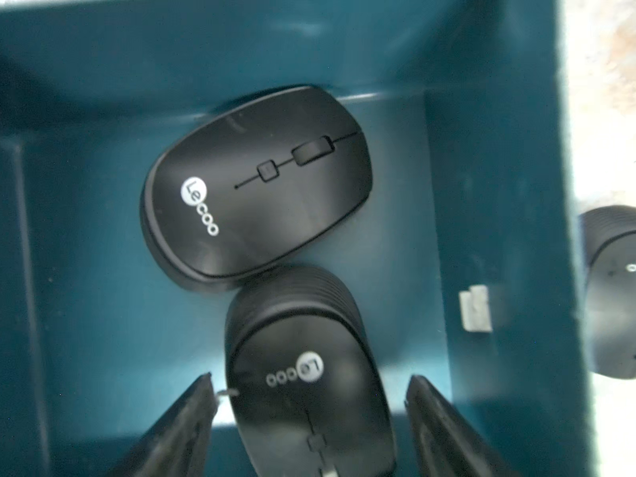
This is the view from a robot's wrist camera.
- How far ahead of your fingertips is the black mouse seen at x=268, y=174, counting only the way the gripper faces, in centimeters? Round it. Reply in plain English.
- Ignoring sideways offset, the black mouse seen at x=268, y=174 is ahead of the fingertips along the gripper's pointing direction by 4 centimeters.
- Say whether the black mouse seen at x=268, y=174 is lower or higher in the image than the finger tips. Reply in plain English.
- In the image, the black mouse seen at x=268, y=174 appears higher than the finger tips.
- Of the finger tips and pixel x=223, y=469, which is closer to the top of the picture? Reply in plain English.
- The finger tips are closer to the top edge than pixel x=223, y=469.
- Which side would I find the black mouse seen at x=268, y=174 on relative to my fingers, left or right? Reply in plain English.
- To line up with the black mouse seen at x=268, y=174, the gripper must shift left.
